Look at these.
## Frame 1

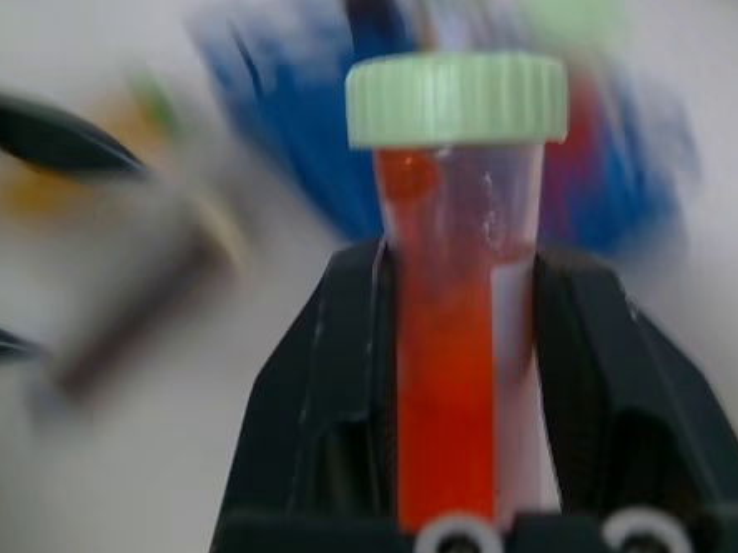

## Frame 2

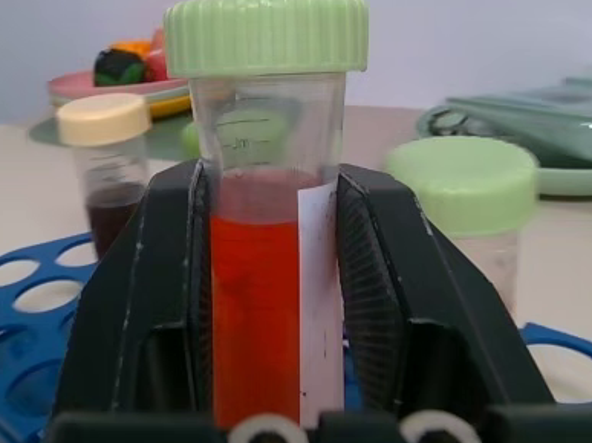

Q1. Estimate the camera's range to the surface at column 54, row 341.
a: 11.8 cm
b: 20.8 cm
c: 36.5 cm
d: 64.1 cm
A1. b

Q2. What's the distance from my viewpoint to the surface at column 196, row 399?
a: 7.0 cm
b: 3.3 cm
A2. a

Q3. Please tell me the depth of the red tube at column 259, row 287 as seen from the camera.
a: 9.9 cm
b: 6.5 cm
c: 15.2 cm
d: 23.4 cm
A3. a

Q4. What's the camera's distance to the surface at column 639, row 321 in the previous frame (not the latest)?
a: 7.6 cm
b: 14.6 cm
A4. a

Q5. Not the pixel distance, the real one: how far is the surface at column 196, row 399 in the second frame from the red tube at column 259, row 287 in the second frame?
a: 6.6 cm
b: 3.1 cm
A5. b

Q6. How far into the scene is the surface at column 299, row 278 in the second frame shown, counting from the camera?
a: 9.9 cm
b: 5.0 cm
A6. a

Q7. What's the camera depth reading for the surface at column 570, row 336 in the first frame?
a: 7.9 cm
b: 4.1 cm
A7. a

